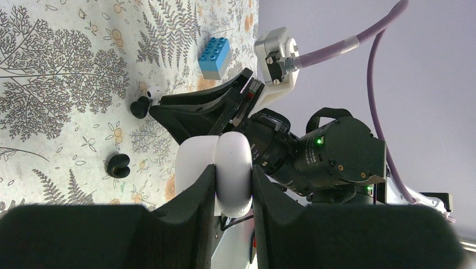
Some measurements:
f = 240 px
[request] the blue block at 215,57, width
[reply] 4.8 cm.
